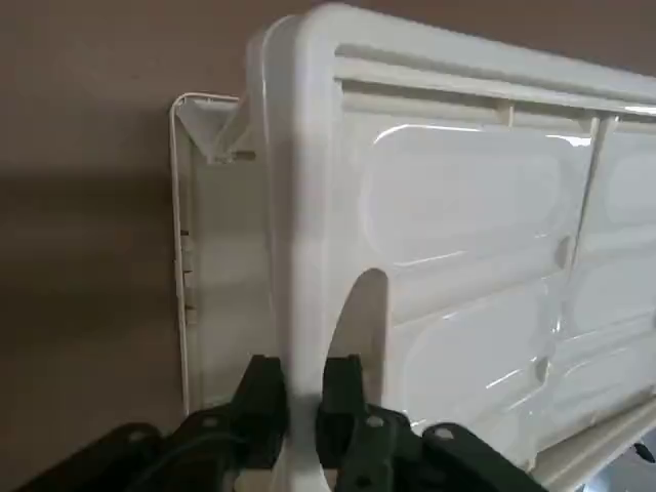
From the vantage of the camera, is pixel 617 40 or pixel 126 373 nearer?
pixel 126 373

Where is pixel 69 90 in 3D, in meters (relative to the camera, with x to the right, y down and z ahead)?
(-0.171, -0.105, 0.257)

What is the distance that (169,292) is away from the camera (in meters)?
0.321

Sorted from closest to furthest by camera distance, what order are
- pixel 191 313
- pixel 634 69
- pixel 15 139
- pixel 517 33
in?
1. pixel 15 139
2. pixel 191 313
3. pixel 517 33
4. pixel 634 69

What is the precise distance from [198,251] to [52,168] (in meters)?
0.113

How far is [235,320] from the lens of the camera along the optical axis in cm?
35.0

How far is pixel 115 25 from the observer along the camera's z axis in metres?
0.261

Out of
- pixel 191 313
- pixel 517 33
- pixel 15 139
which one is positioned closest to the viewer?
pixel 15 139

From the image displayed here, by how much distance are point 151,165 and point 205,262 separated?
8.6 centimetres

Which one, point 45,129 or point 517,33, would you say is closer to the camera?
point 45,129

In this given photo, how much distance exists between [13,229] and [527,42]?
21.07 inches

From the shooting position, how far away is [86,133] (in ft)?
0.878

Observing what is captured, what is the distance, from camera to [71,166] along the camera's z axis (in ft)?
0.878

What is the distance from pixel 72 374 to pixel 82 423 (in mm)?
45

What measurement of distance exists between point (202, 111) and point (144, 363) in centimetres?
20.6

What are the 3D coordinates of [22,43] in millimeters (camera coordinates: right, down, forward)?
(-189, -126, 241)

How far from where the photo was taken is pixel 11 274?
265 millimetres

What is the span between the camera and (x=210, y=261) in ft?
1.075

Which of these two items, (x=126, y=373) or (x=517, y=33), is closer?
(x=126, y=373)

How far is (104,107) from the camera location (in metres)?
0.269

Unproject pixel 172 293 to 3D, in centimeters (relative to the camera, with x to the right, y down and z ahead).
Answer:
(-12.9, 3.5, 32.2)

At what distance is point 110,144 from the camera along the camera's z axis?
27.6 centimetres

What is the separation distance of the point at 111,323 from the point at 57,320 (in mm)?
35
